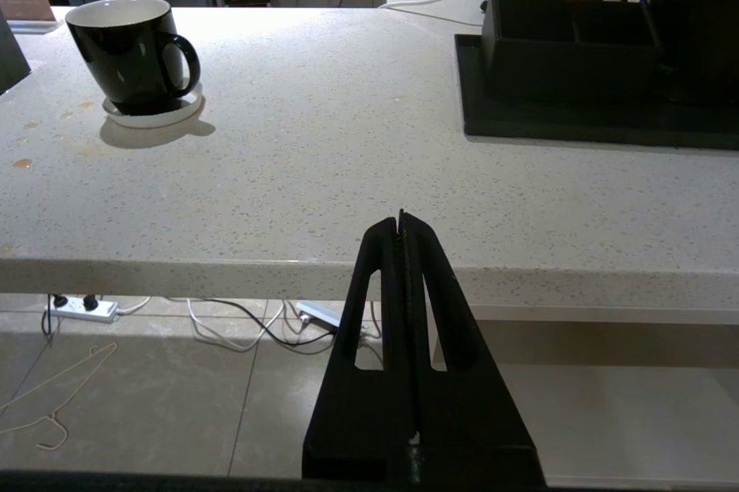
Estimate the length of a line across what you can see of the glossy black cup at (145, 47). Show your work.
True size ~ 8.8 cm
Edge pixels: (93, 76), (176, 31)
Apparent size = sqrt((176 - 93)**2 + (76 - 31)**2) = 94 px
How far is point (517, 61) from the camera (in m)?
0.428
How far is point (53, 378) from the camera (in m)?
1.196
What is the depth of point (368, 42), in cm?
58.9
